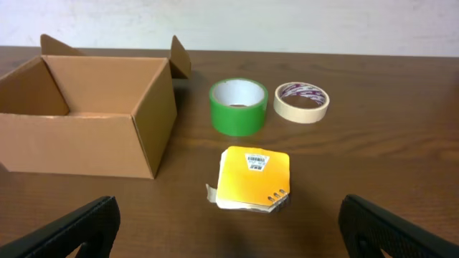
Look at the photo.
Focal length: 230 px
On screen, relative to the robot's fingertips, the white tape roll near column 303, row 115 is higher.
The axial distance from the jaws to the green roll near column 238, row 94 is 31.4 cm.
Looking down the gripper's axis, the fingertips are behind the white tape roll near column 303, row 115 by 27.4 cm.
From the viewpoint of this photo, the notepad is 27.4 cm away.
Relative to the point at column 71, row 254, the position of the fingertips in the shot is higher.
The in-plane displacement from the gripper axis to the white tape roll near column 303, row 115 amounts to 11.9 cm to the right and 6.5 cm down.
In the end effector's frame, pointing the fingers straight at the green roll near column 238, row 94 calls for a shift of 1.7 cm to the right and 4.2 cm down.
